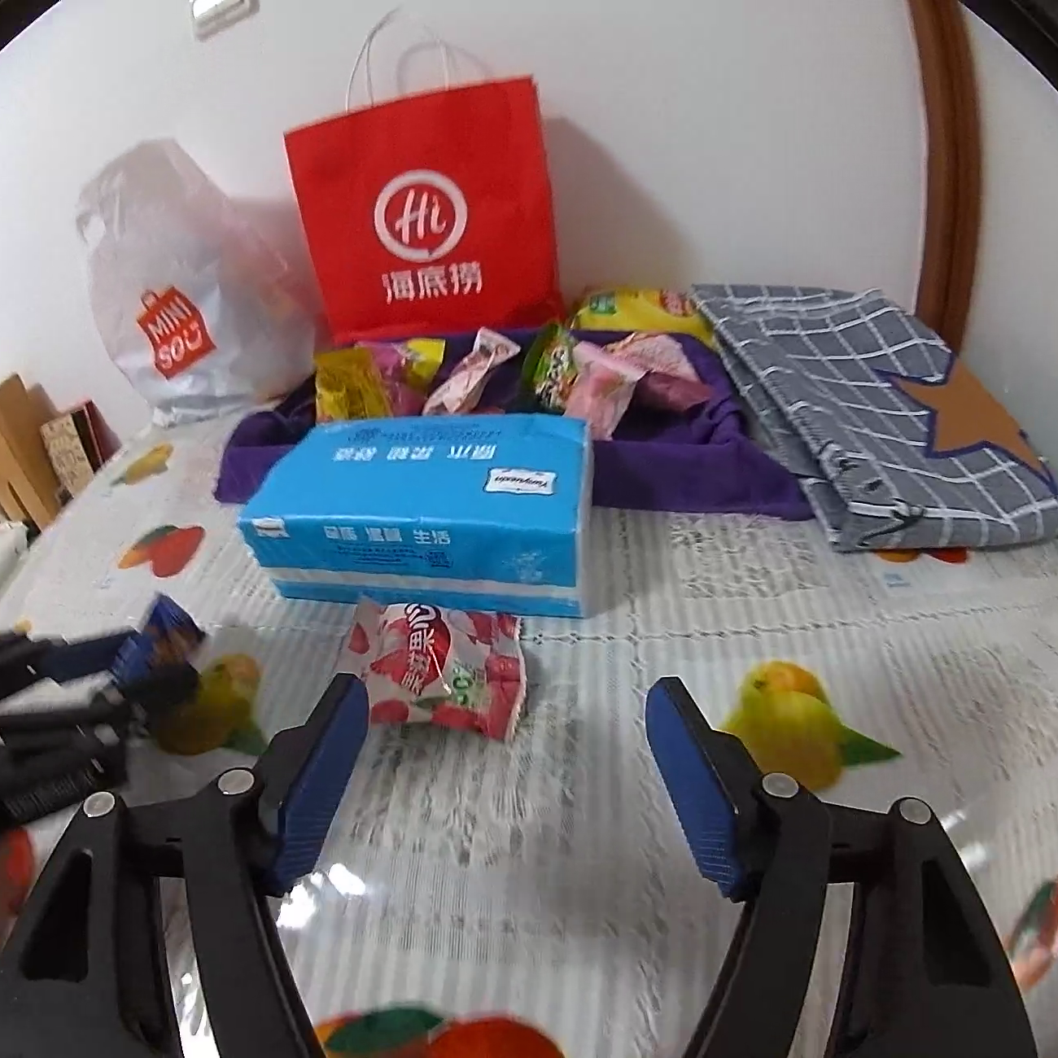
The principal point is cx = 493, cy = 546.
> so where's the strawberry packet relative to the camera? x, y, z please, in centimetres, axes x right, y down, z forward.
-2.2, 4.1, 17.7
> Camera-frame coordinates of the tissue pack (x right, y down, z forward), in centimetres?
-3.2, -1.6, 19.0
